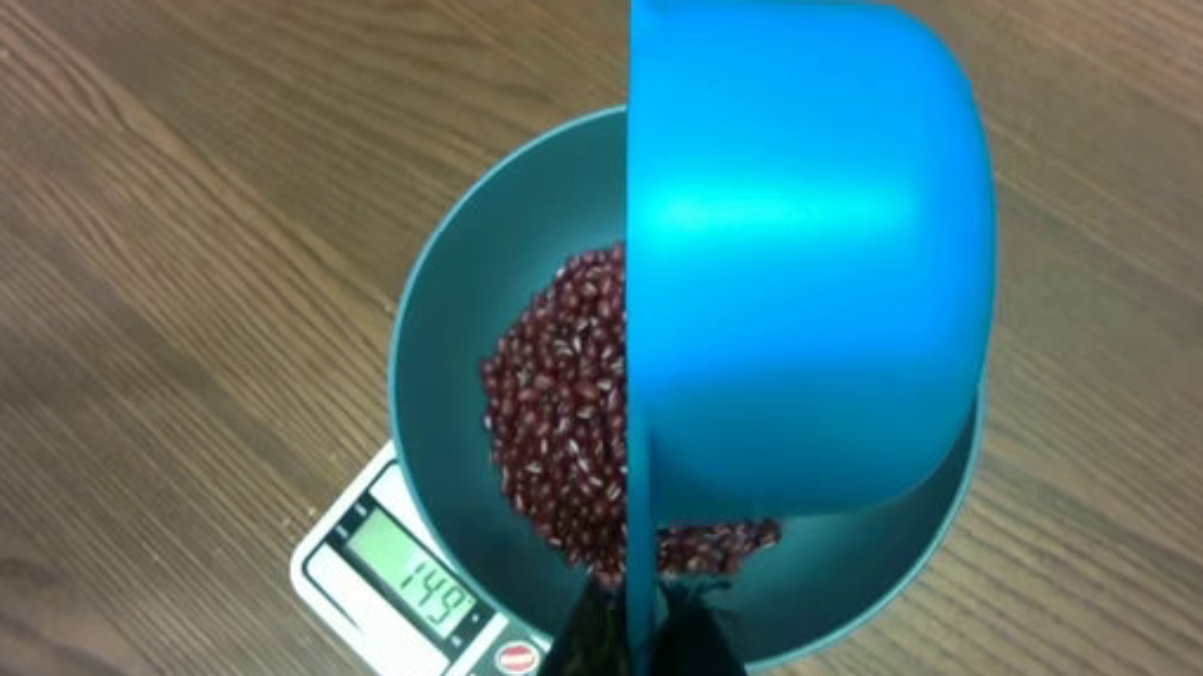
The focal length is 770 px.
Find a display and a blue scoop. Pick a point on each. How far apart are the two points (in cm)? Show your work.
Display: at (381, 544), depth ≈ 28.4 cm
Blue scoop: at (814, 199), depth ≈ 8.6 cm
Gap in the image plane ≈ 15.1 cm
Depth gap = 28.4 - 8.6 = 19.8 cm
Straight-line distance = √(gap in the image plane² + depth gap²) = √(15.1² + 19.8²) = 24.9 cm
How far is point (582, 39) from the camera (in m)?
0.368
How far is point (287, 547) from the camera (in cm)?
30.0
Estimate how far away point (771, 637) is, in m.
0.211
